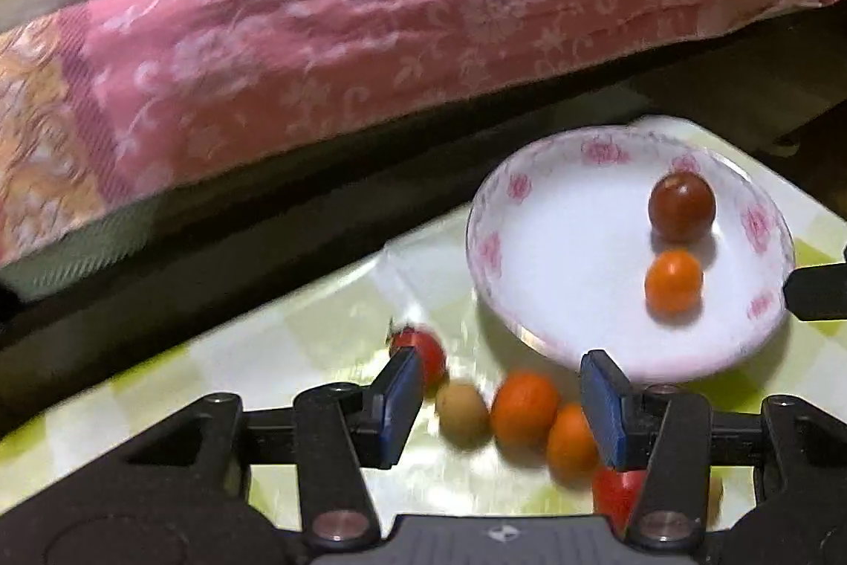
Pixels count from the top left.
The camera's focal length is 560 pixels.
Which is nearer to bumping into the bottom border of the picture: the small orange fruit at [674, 283] or the tan fruit at [463, 413]? the tan fruit
Which of the tan fruit at [463, 413] or the small orange fruit at [674, 283] could be slid right, as the camera sees it, without getting any closer to the other? the small orange fruit
If the photo were flipped upside down, which of the tan fruit at [463, 413] or the small orange fruit at [674, 283] would end up nearer the top edge? the tan fruit
If the photo were rotated 180 degrees, would the tan fruit at [463, 413] be to the right or left of the small orange fruit at [674, 283]? right
Which side edge of the frame is the dark red tomato at [682, 205] farthest from: right or left? left
